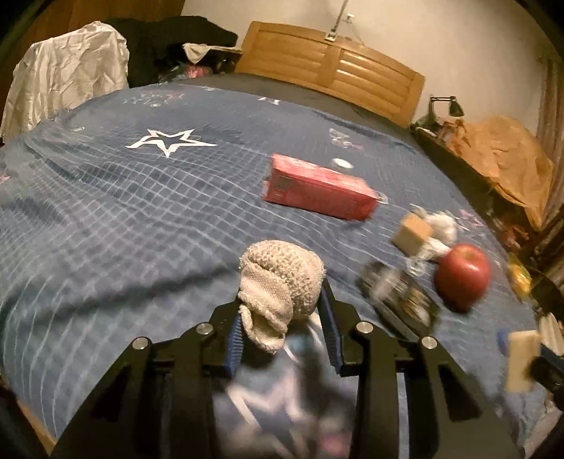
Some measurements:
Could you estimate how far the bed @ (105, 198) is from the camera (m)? Somewhere near 0.172 m.
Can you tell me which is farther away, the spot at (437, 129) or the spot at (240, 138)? The spot at (437, 129) is the more distant one.
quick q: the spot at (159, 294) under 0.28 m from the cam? yes
